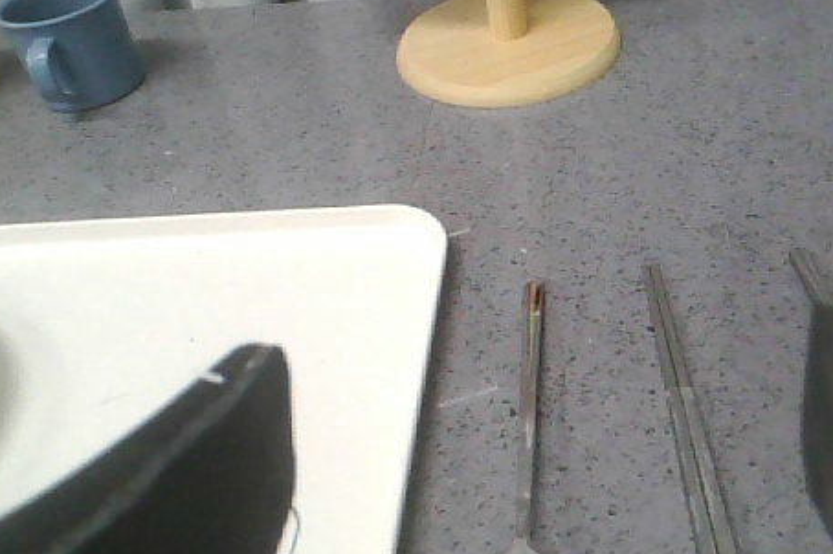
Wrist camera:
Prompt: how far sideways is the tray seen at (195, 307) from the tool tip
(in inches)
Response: 6.5in left.

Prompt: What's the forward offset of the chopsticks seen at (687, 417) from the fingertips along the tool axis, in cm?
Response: 19.7cm.

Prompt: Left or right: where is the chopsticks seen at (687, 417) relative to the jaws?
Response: Right.

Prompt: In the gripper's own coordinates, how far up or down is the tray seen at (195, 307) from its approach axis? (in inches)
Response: 5.7in down.

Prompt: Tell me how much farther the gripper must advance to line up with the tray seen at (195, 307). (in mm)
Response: 274mm.

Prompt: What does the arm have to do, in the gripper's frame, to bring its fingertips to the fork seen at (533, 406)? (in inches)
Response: 0.2in left, 5.9in down, 8.1in forward.

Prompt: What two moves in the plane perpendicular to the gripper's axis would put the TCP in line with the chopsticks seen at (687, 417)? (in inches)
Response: 2.1in right, 5.8in down.

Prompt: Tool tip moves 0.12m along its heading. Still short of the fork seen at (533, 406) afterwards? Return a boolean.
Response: True

